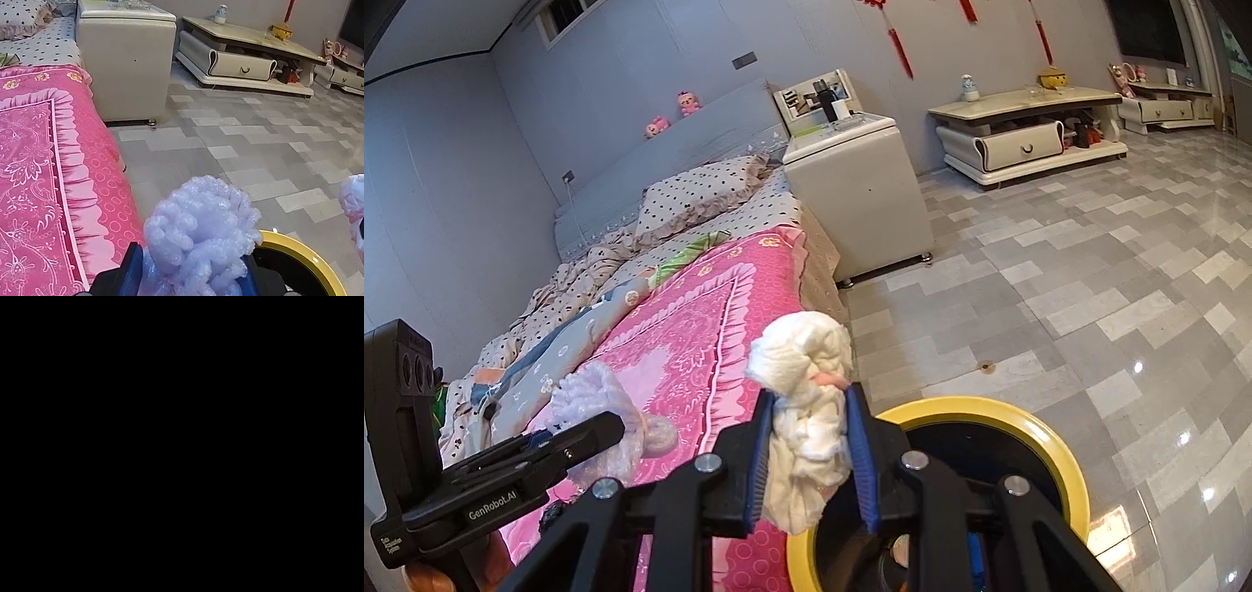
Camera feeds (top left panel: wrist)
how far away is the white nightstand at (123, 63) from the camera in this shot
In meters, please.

1.176m

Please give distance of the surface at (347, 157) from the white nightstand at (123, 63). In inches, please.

63.5in

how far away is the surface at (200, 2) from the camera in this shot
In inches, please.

87.7in

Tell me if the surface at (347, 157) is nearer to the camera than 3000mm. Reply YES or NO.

YES

